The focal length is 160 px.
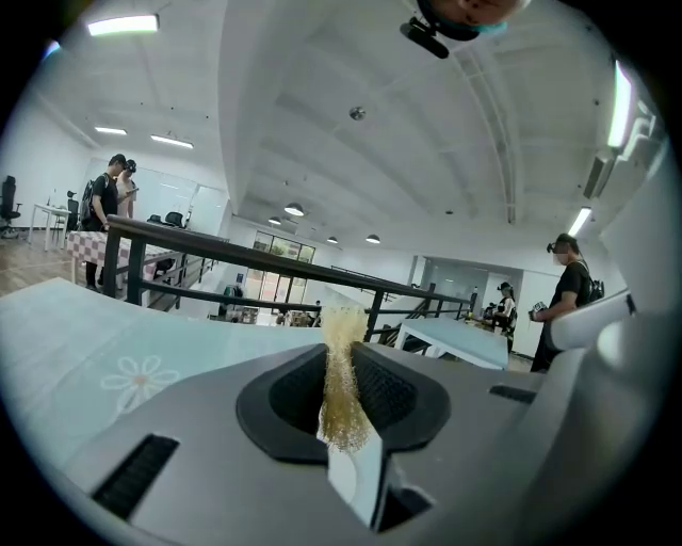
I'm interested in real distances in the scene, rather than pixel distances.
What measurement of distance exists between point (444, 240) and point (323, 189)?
4.176 metres

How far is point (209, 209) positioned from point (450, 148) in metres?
5.558

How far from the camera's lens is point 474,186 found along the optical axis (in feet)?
9.325

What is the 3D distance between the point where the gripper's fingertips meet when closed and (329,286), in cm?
694.9

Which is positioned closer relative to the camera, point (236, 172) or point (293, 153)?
point (236, 172)

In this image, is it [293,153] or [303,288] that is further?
[303,288]

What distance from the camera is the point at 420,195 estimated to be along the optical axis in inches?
159.17

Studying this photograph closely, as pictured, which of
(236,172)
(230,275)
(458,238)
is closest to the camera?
(236,172)

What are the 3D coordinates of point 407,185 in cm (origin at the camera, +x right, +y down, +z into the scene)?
(175.5, -215.5, 375.5)

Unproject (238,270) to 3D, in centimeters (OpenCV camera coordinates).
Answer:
(-362.1, 10.7, 513.4)

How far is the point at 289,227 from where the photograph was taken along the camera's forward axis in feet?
19.996

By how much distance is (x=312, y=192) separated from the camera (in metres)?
4.930

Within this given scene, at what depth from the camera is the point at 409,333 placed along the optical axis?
109.4 centimetres

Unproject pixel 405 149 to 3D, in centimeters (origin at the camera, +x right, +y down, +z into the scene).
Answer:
(128.2, -232.1, 262.8)

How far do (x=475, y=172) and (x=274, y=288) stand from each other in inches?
276.14

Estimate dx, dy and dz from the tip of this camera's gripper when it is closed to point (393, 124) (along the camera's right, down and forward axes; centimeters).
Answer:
(89.1, -247.0, 199.1)

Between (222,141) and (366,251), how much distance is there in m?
6.014

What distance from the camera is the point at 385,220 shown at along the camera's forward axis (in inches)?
240.77

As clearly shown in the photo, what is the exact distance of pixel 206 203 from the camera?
3289 millimetres

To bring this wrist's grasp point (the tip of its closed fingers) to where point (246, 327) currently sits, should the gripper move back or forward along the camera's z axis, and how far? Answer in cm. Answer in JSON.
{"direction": "forward", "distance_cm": 37.7}

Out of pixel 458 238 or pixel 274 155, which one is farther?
pixel 458 238

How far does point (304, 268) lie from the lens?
766 mm

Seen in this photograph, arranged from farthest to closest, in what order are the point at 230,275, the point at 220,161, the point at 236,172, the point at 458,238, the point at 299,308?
the point at 230,275 → the point at 458,238 → the point at 220,161 → the point at 236,172 → the point at 299,308

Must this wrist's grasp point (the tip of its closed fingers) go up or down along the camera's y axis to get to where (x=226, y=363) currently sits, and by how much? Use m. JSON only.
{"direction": "down", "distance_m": 0.170}

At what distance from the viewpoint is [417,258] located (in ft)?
18.534

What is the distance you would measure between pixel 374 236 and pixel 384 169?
239.7 cm

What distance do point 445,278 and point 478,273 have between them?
1.230 m
